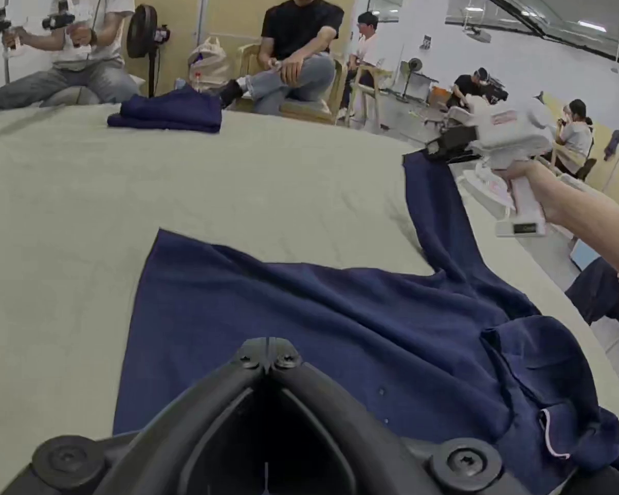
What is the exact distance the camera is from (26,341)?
191 millimetres

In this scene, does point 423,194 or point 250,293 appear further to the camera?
point 423,194

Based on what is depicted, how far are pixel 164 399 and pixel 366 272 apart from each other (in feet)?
0.928

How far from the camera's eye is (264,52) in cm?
136.5

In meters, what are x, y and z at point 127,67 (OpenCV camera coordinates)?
(-1.111, -1.113, 1.323)

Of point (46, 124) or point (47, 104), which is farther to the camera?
point (47, 104)

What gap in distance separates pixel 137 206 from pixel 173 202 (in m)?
0.060

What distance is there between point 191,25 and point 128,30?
41.2 cm

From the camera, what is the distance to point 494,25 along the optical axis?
18.786ft

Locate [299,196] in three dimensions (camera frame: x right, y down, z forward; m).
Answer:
(-0.017, -0.094, 0.535)

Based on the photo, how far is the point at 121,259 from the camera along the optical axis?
313 millimetres

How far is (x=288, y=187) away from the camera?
555mm

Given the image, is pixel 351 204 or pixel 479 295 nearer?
pixel 479 295

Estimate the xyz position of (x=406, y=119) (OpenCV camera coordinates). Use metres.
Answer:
(1.666, -2.064, 4.392)

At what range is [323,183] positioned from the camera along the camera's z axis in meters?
0.603

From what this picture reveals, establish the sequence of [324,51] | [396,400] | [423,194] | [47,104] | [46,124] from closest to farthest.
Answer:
[396,400] → [423,194] → [46,124] → [47,104] → [324,51]

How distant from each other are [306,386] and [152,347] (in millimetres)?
221

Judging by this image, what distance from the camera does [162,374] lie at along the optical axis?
0.746ft

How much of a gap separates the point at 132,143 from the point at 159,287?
1.547ft

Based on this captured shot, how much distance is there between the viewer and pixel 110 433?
173 millimetres

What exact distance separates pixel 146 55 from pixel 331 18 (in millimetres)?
1137

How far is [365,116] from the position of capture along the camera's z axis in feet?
11.498

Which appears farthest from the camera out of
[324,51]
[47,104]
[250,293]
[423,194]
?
[324,51]
